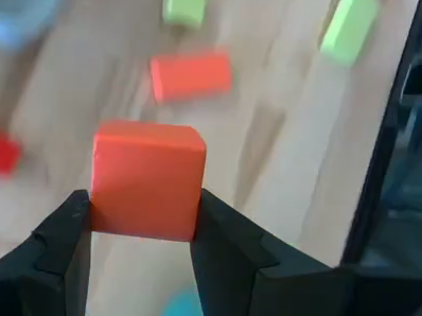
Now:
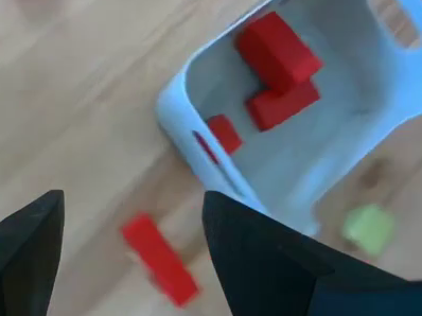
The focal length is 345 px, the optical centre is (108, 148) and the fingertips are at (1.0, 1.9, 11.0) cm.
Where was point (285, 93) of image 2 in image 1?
out of view
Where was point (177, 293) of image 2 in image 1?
[0, 162]
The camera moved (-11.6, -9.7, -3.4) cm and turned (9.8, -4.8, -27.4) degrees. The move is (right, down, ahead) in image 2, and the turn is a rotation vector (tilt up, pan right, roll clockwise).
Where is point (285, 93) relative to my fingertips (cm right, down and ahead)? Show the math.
Match in image 1: out of view, so can't triangulate
Estimated depth ≈ 29.2 cm
Right of the camera = (x - centre x) * depth / focal length = (285 - 108) * 29.2 / 345 = 15.0 cm
Down from the camera = (y - centre y) * depth / focal length = (93 - 148) * 29.2 / 345 = -4.7 cm
Offset = (right, down, depth) - fingertips = (15.0, -4.7, 29.2) - (1.0, 1.9, 11.0) = (14.0, -6.6, 18.2) cm
Between the fingers? no
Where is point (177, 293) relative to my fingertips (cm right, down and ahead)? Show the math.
Match in image 1: (0, 162)
Lens distortion: small
Without the rotation = (0, 162) rotated by (-9.8, 4.8, 27.4) degrees = (21, 174)
Parallax in x = 21 - 177 = -156 px
Pixels from centre = 21 - 108 = -87 px
Depth = (focal length * move right - pixels from centre * move ahead) / parallax = (345 * (-11.6) - (-87) * (-3.4)) / (-156) = (-4002 - 295.8) / (-156) = -4297.8 / (-156) = 27.6 cm
Right of the camera = (x - centre x) * depth / focal length = (177 - 108) * 27.6 / 345 = 5.5 cm
Down from the camera = (y - centre y) * depth / focal length = (293 - 148) * 27.6 / 345 = 11.6 cm
Offset = (right, down, depth) - fingertips = (5.5, 11.6, 27.6) - (1.0, 1.9, 11.0) = (4.5, 9.7, 16.6) cm
Between the fingers? no
